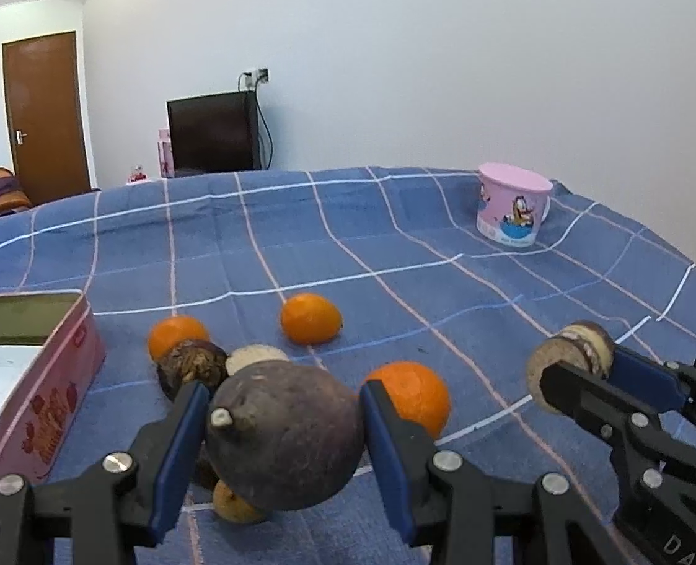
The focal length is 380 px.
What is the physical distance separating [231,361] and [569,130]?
113.8 cm

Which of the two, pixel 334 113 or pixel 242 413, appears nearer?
pixel 242 413

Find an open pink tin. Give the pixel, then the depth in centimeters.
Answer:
(58,402), 15.3 centimeters

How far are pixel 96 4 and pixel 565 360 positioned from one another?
14.290 feet

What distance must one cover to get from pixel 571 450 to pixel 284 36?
1751 millimetres

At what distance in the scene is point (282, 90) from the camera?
153.6 cm

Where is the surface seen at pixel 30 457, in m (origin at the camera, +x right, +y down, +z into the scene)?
(-0.146, 0.084, 0.117)

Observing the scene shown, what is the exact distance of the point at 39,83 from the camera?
2.592 metres

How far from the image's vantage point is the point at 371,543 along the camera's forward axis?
12.9cm

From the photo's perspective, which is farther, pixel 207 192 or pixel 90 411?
pixel 207 192

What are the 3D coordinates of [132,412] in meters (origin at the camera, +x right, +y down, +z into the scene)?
(-0.119, 0.074, 0.178)

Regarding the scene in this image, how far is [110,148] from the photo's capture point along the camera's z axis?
3.001 meters

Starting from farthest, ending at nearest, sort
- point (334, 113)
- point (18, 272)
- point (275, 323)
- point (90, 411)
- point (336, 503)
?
point (334, 113)
point (18, 272)
point (275, 323)
point (90, 411)
point (336, 503)

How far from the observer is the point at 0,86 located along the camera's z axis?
2.214 metres

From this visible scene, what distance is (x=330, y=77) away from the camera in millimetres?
1367

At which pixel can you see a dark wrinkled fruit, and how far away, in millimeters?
(191, 365), 182 millimeters

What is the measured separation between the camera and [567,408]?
0.407 feet

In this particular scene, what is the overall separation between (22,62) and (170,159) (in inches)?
106.50

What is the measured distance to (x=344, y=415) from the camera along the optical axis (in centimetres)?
10.0

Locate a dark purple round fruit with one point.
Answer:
(287, 440)
